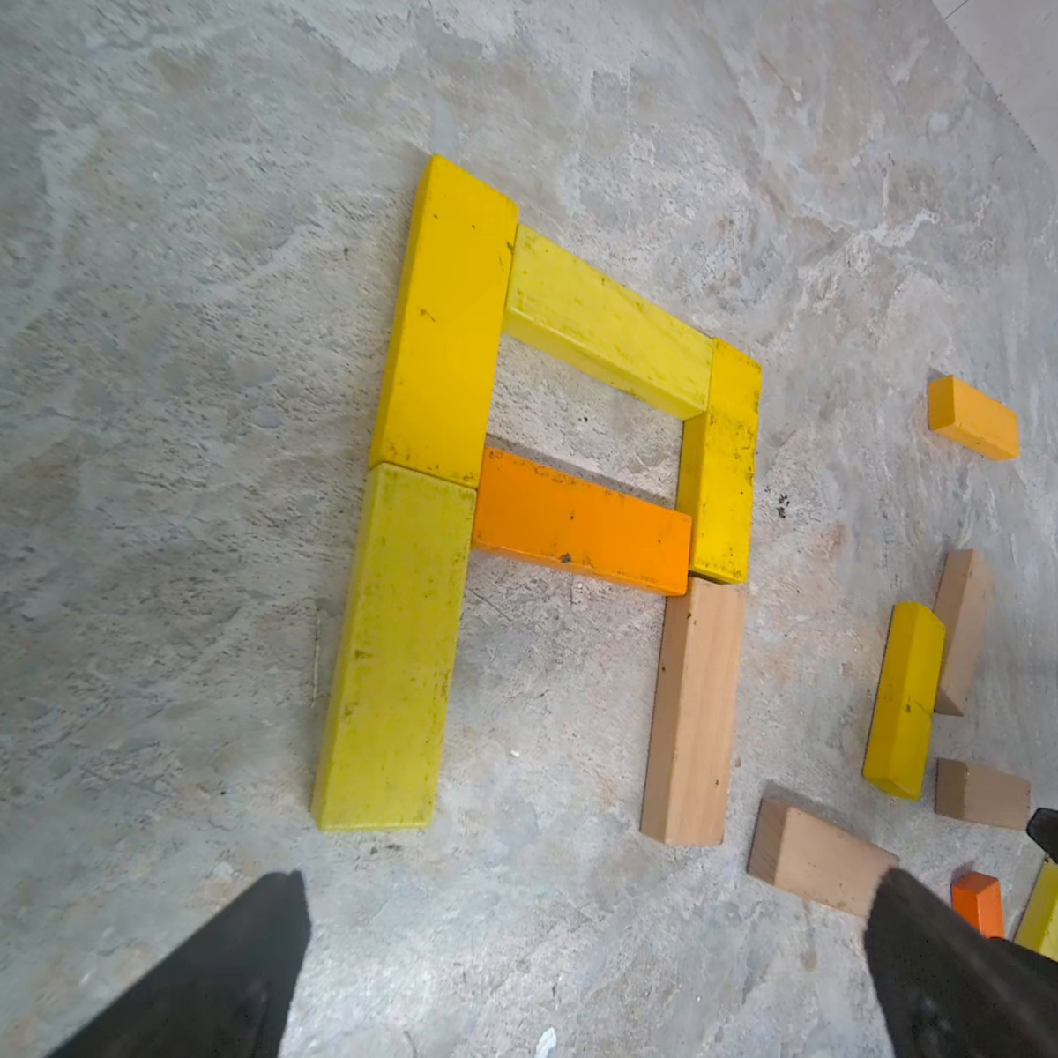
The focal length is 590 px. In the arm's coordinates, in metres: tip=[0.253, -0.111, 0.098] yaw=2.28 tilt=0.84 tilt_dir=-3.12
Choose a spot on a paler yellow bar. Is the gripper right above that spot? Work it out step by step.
Paler yellow bar: at (377, 773)
Where the gripper would land: (425, 798)
Offset right in the picture ≈ -0.012 m
Offset up in the picture ≈ 0.008 m
Picture right, in the arm's axes = (cos(yaw), sin(yaw)) = (cos(2.28), sin(2.28)) = (-0.651, 0.759)
Picture up, in the arm's axes = (-sin(yaw), cos(yaw)) = (-0.759, -0.651)
Move = offset right × picture right + offset up × picture up = -0.012 × (-0.651, 0.759) + 0.008 × (-0.759, -0.651) = (0.002, -0.014) m
New position = tip + move = (0.253, -0.111) + (0.002, -0.014) = (0.255, -0.125) m
Length of the move = √(0.002² + (-0.014)²) = 0.014 m
Lined up (within 0.02 m)? 0.014 < 0.02, so yes
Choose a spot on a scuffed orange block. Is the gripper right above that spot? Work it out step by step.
Scuffed orange block: at (965, 416)
Where the gripper would land: (425, 798)
Offset right in the picture ≈ 0.317 m
Offset up in the picture ≈ 0.162 m
Picture right, in the arm's axes = (cos(yaw), sin(yaw)) = (cos(2.28), sin(2.28)) = (-0.651, 0.759)
Picture up, in the arm's axes = (-sin(yaw), cos(yaw)) = (-0.759, -0.651)
Move = offset right × picture right + offset up × picture up = 0.317 × (-0.651, 0.759) + 0.162 × (-0.759, -0.651) = (-0.329, 0.135) m
New position = tip + move = (0.253, -0.111) + (-0.329, 0.135) = (-0.076, 0.024) m
Length of the move = √((-0.329)² + 0.135²) = 0.356 m
Lined up (within 0.02 m)? 0.356 ≥ 0.02, so no
